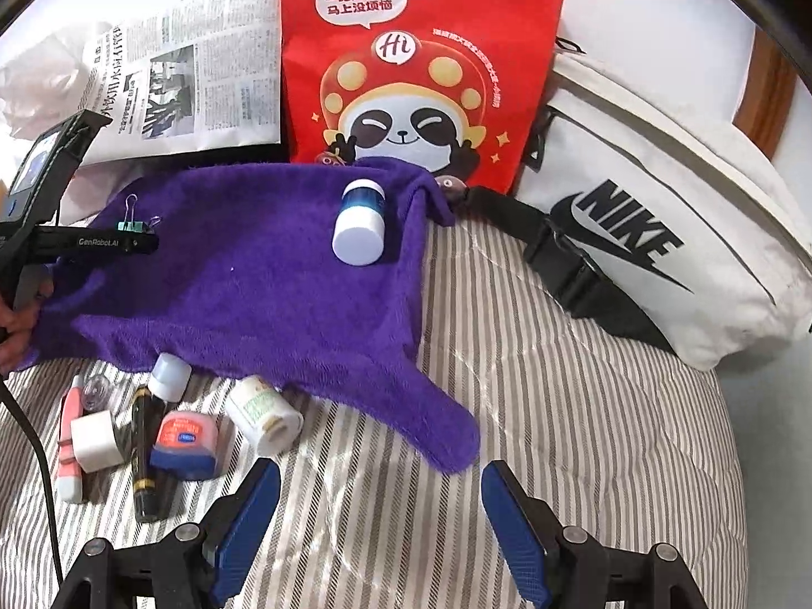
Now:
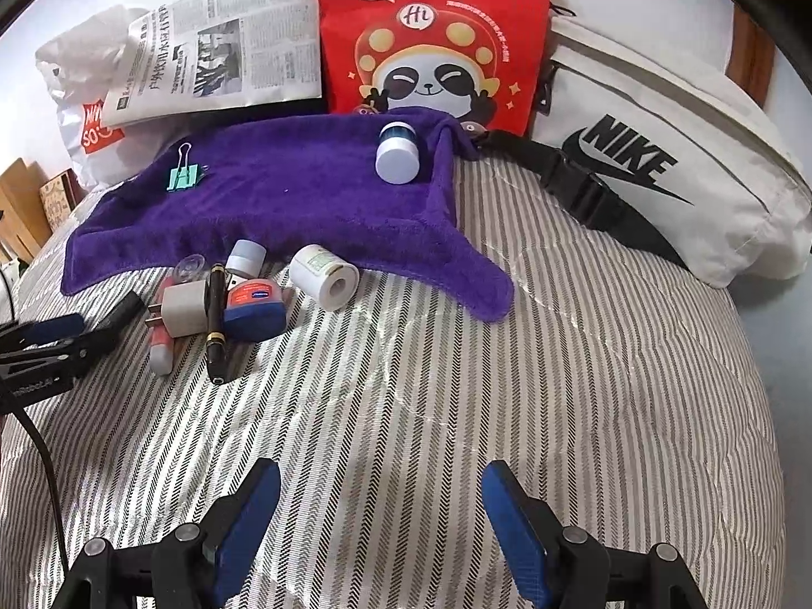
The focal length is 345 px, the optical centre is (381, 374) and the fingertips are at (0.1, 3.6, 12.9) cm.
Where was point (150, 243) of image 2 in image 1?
[84, 339]
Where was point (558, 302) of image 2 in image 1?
[530, 433]
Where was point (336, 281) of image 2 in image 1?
[277, 430]
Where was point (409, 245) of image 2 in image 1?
[361, 383]
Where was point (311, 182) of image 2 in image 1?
[262, 260]
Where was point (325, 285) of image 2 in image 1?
[263, 438]
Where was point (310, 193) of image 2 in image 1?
[259, 276]
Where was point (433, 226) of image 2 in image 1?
[389, 368]
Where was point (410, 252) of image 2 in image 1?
[362, 390]
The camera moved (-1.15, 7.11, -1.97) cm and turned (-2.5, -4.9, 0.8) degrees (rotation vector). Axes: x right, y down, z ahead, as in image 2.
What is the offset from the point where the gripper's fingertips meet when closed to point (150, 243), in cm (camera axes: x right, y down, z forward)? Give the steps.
In image 1: (84, 339)
Lens distortion: too large to triangulate
Depth by eye ≈ 20.9 cm
Right of the camera ≈ -17.9 cm
Down from the camera ≈ -10.2 cm
From the fingertips = (right, down, depth) - fingertips = (-17.9, -10.2, 20.9) - (0.1, 3.6, 12.9) = (-18.0, -13.8, 8.0) cm
Between the fingers? no
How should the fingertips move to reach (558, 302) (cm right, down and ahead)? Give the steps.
In image 1: (530, 433)
Lens distortion: too large to triangulate
Depth by eye ≈ 19.7 cm
Right of the camera ≈ 11.4 cm
Down from the camera ≈ -4.6 cm
From the fingertips = (right, down, depth) - fingertips = (11.4, -4.6, 19.7) - (0.1, 3.6, 12.9) = (11.3, -8.2, 6.8) cm
Between the fingers? no
